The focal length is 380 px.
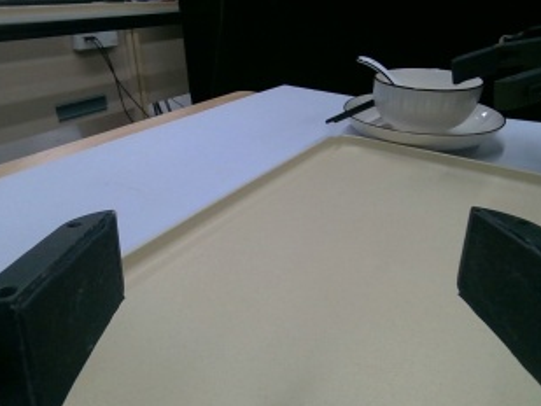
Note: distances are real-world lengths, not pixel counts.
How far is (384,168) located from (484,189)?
0.088 metres

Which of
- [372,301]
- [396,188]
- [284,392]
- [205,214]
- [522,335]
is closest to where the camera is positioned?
[522,335]

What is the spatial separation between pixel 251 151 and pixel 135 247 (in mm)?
209

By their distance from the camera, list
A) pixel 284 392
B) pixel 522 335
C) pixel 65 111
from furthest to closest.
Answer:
pixel 65 111, pixel 284 392, pixel 522 335

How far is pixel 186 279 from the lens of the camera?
0.238 m

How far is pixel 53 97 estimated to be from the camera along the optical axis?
131.3cm

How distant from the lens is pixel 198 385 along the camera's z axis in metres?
0.174

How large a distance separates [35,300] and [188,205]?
0.265 m

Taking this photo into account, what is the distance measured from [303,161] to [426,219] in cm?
13.8

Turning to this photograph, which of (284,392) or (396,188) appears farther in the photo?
(396,188)

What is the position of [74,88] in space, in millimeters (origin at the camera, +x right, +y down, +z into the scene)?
(-722, -423, 1357)

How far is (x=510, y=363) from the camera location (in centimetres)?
18.9

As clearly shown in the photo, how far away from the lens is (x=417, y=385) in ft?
0.580

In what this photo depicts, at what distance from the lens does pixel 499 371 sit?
0.606ft

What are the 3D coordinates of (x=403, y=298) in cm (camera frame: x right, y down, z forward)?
(7.8, 5.6, 22.6)

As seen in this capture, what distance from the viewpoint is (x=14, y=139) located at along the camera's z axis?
4.160ft

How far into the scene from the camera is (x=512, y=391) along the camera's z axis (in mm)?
176

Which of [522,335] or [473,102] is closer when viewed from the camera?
[522,335]

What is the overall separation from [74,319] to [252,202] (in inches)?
10.01

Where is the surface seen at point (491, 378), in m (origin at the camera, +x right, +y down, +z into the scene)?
(0.102, 0.082, 0.181)

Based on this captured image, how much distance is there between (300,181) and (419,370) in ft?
0.675

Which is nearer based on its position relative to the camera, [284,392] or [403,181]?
[284,392]

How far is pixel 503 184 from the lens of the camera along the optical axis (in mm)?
354
